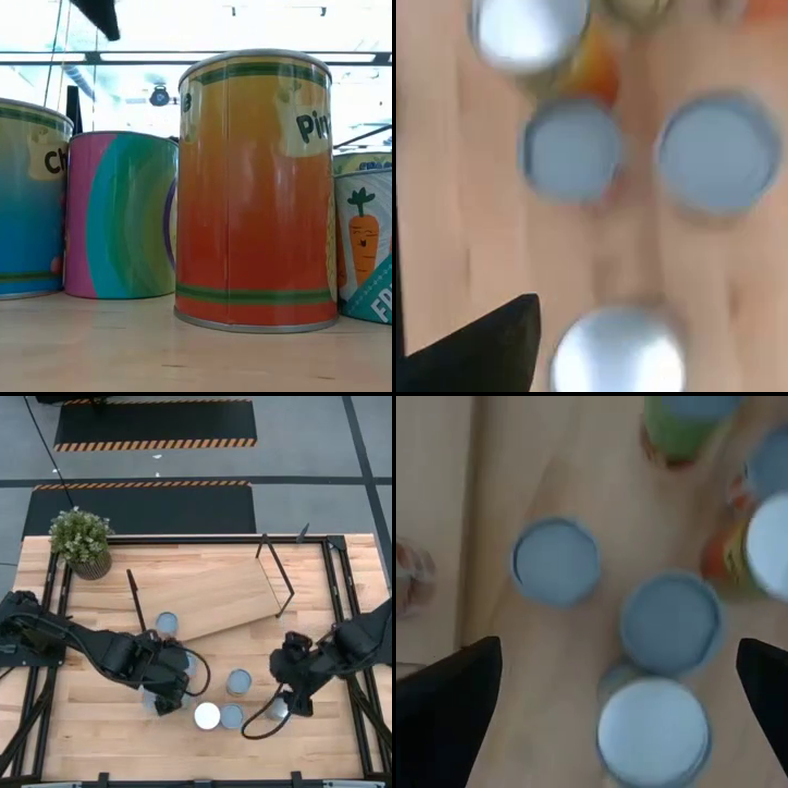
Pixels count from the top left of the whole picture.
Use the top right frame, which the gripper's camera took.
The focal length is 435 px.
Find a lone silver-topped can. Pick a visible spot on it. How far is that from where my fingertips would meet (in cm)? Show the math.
Where the fingertips would meet: at (681, 308), depth ≈ 10.9 cm
Lone silver-topped can: at (615, 374), depth ≈ 19.8 cm
Ahead = object depth - fingertip depth = 19.8 - 10.9 = 8.9 cm
Right of the fingertips ≈ -2.1 cm
Down from the fingertips ≈ 4.5 cm
Distance = sqrt(ahead^2 + right^2 + down^2) = sqrt(8.9^2 + (-2.1)^2 + 4.5^2) = 10.2 cm
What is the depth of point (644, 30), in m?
0.313
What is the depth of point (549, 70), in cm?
23.3
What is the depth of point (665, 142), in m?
0.230
